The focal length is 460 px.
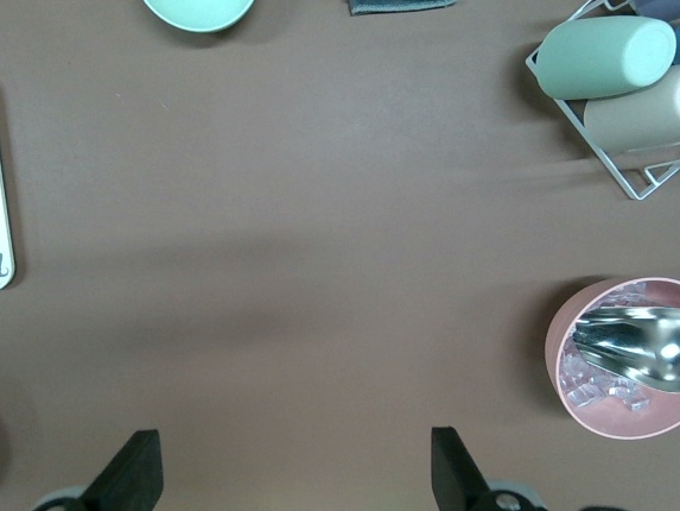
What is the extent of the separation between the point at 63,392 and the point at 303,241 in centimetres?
38.1

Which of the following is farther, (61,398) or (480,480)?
(61,398)

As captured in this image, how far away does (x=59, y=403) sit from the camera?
0.596 m

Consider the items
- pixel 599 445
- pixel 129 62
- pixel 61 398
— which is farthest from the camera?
pixel 599 445

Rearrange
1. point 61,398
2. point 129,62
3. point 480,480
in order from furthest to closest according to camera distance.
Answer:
point 61,398, point 129,62, point 480,480

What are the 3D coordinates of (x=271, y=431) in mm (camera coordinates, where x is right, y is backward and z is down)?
(-94, -616, 240)

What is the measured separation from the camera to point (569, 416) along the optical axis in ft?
2.069

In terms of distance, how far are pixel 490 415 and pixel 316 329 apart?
268 millimetres

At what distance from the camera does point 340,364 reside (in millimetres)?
603

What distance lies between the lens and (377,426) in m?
0.620

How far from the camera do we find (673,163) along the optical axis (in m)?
0.565

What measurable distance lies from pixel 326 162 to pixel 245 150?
0.099 metres

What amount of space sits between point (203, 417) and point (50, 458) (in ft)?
0.733

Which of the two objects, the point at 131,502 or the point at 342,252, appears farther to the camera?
the point at 342,252

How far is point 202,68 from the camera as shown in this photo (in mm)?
532

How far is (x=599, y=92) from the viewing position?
1.502 ft

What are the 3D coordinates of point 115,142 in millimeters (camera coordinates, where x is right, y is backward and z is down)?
(-268, -542, -135)

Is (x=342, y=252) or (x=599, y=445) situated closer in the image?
(x=342, y=252)

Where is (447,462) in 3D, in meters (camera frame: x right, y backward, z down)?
(0.030, -0.126, 0.057)

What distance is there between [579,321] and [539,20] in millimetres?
360

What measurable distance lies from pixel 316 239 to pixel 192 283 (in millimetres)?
166

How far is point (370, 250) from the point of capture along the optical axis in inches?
22.76

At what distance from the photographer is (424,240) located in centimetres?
57.9
